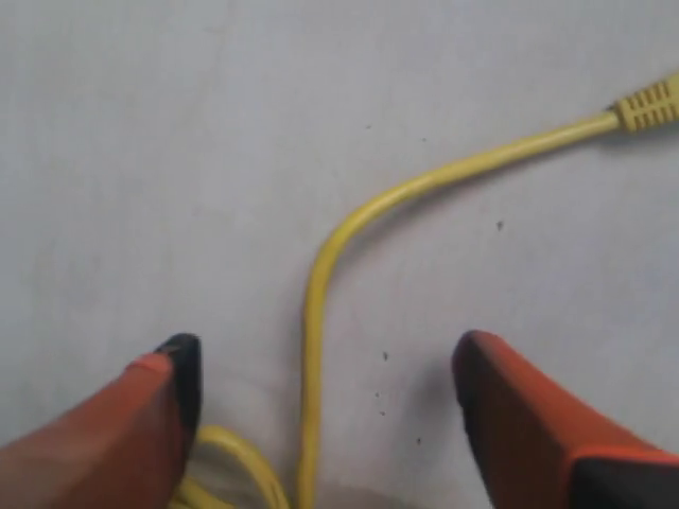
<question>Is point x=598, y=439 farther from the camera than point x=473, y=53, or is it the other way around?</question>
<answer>My answer is point x=473, y=53.</answer>
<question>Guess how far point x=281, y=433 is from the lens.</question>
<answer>0.160 metres, roughly.</answer>
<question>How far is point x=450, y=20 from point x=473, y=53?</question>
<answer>It's about 0.010 metres.</answer>
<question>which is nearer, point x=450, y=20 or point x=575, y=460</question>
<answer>Going with point x=575, y=460.</answer>
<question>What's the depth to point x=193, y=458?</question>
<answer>That's 0.162 metres.</answer>
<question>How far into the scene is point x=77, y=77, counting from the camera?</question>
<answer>Point x=77, y=77 sits about 0.139 metres away.</answer>
